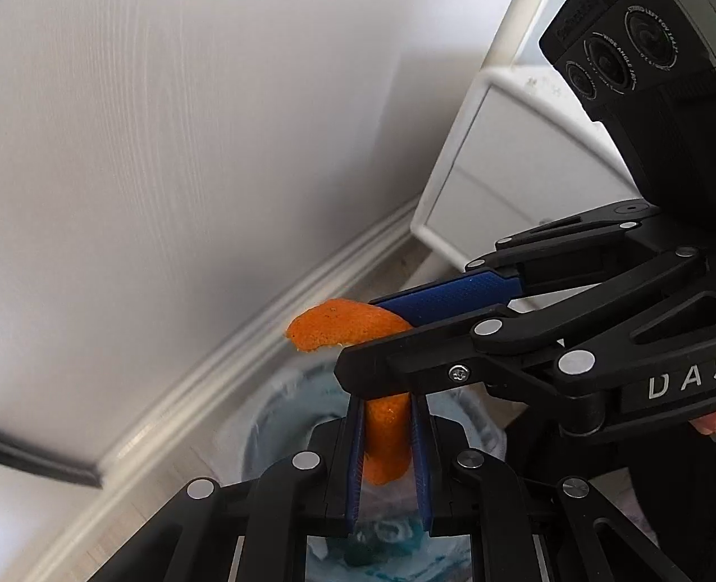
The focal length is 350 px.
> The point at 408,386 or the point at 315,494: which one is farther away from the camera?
the point at 408,386
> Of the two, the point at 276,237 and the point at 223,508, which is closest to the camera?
the point at 223,508
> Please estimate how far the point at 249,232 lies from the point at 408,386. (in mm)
430 millimeters
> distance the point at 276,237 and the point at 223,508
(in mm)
490 millimeters
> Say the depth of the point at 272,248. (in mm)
534 millimeters
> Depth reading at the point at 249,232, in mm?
469 millimeters
